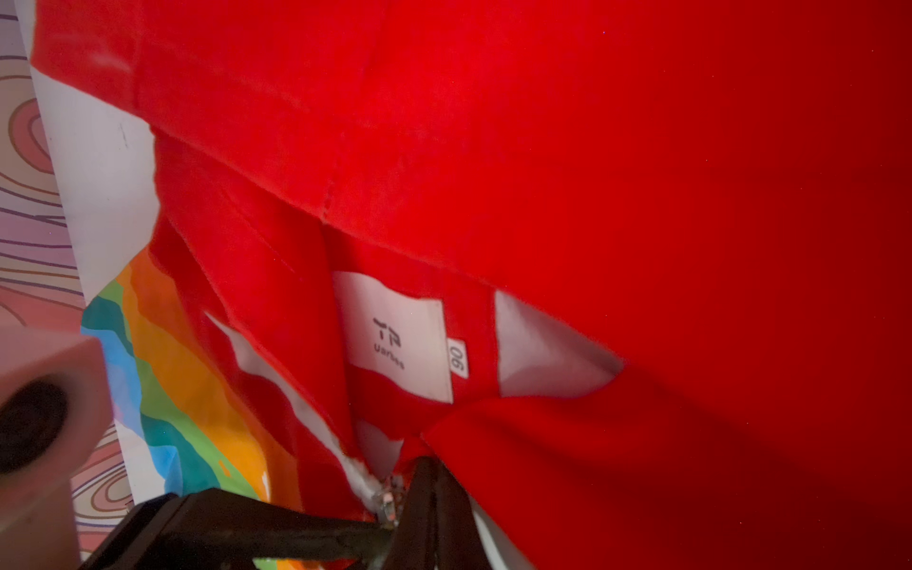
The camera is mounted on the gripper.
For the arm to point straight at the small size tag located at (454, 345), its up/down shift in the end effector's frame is 3 centimeters up.
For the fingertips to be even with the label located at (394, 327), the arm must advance 2 centimeters.
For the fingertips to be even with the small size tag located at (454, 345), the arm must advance 1 centimeter.
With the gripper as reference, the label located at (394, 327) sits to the left.
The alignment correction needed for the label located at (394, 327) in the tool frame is 2 centimeters left and 3 centimeters up.
